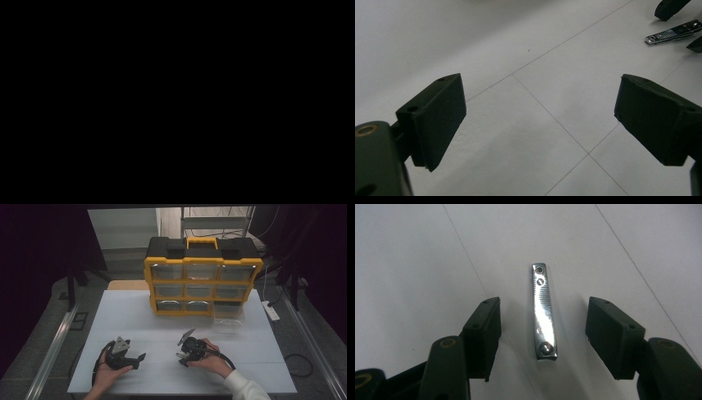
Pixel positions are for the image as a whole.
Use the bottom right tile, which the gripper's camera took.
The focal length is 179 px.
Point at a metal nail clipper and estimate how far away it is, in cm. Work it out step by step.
Location: (543, 312)
Edge pixels: (538, 263), (547, 360)
Size in the image = √((547 − 538)² + (360 − 263)²) = 97 px
Actual size ≈ 5.7 cm
Distance from the camera = focal length × actual size ÷ size in the image = 179 × 5.7 ÷ 97 = 10.5 cm
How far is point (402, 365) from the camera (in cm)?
10.8
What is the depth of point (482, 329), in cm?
6.4
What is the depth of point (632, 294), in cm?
11.0
